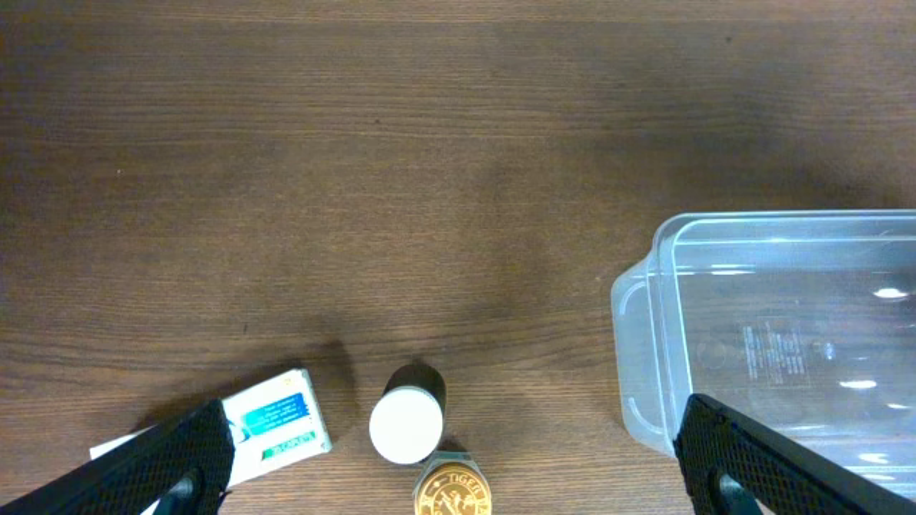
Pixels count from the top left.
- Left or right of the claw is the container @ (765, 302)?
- Right.
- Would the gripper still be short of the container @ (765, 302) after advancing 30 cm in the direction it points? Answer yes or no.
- No.
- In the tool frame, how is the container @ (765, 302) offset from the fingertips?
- 21.5 cm right / 9.8 cm down / 20.7 cm forward.
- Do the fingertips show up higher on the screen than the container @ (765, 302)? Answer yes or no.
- No.
